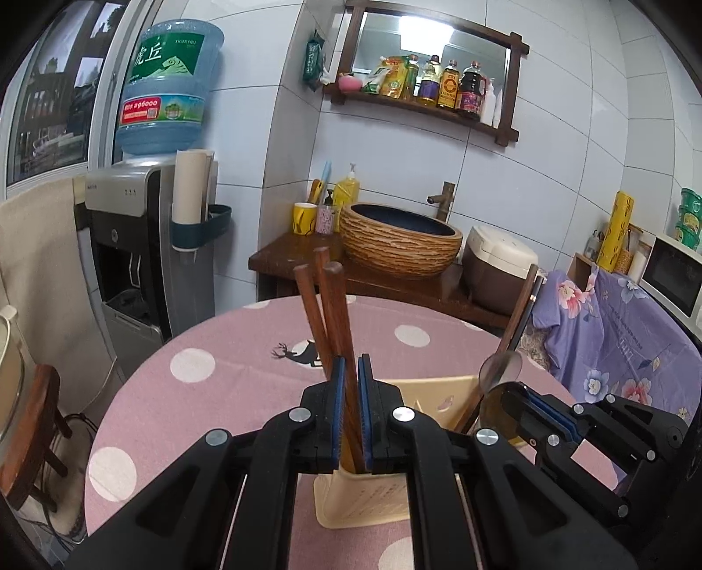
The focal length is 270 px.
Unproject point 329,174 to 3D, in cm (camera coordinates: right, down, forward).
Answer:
(-8.9, -47.8, 99.6)

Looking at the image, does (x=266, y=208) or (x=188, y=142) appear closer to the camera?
(x=188, y=142)

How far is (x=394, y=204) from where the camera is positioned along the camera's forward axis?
1.024 m

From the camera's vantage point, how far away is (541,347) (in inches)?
25.66

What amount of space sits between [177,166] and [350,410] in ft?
1.930

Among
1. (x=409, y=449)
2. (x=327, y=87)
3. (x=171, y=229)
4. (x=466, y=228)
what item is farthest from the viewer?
(x=466, y=228)

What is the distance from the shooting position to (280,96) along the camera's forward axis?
562mm

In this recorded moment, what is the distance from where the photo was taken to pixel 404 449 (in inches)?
2.68

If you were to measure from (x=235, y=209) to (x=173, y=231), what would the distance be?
230 millimetres

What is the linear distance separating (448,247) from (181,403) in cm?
68.5

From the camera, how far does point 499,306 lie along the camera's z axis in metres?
0.639

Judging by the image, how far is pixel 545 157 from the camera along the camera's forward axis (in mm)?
809

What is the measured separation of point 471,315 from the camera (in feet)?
2.173

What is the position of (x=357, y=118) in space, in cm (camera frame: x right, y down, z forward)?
(2.2, -68.5, 88.8)

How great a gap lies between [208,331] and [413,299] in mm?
479

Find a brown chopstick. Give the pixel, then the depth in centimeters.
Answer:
[339,347], 14.2 centimeters

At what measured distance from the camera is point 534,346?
0.669m

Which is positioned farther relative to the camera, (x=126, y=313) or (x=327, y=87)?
(x=327, y=87)
